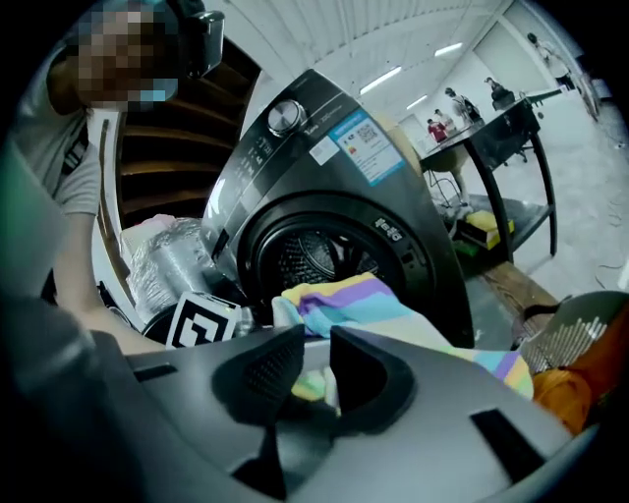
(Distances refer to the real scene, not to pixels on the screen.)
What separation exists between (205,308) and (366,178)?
252 mm

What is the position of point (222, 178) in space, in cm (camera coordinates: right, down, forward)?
(-21.7, -17.2, 28.5)

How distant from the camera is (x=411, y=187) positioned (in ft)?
0.629

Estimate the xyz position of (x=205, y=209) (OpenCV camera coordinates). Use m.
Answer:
(-0.315, -0.123, 0.353)

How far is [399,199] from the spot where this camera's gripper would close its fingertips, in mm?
211

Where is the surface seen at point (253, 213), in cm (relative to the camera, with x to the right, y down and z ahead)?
(-13.4, -8.3, 29.0)

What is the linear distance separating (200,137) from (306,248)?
1428 millimetres

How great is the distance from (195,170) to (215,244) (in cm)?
122.7

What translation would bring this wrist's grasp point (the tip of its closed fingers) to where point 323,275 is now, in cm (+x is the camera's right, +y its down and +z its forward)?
(4.6, 7.9, 75.6)

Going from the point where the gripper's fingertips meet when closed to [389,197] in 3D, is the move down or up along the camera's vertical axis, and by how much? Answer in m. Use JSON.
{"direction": "up", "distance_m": 0.137}

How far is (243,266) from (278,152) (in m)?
0.297

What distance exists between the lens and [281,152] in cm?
22.3

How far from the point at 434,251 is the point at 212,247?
0.569m

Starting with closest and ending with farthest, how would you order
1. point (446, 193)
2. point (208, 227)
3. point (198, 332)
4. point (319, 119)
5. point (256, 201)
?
point (198, 332)
point (319, 119)
point (256, 201)
point (208, 227)
point (446, 193)

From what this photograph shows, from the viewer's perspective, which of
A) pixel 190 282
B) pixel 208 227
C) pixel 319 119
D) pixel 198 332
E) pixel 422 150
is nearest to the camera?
pixel 198 332

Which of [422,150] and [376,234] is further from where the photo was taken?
[422,150]

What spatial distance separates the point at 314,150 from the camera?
207 mm

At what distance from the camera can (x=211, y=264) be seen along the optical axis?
0.568 meters

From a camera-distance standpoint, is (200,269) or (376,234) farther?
(200,269)

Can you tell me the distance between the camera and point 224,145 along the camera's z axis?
1171 mm

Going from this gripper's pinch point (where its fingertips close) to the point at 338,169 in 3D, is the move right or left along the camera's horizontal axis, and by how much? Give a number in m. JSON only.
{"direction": "right", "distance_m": 0.040}

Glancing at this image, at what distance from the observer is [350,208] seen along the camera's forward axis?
0.236 m

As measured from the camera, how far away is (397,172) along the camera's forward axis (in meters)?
0.188

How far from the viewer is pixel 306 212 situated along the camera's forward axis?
0.885 feet

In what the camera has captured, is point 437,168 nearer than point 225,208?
No

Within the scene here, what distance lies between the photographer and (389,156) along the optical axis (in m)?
0.183

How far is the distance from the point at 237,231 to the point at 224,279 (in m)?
0.375
